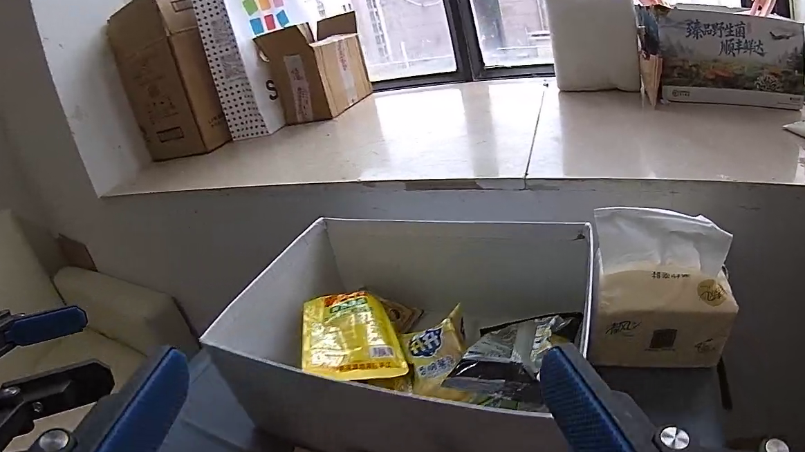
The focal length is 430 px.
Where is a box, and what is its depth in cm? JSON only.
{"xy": [154, 34], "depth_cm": 77.6}
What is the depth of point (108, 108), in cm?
88.1
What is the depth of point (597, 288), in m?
0.325
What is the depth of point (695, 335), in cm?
27.2
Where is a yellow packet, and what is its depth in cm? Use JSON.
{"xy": [350, 339], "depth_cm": 37.5}
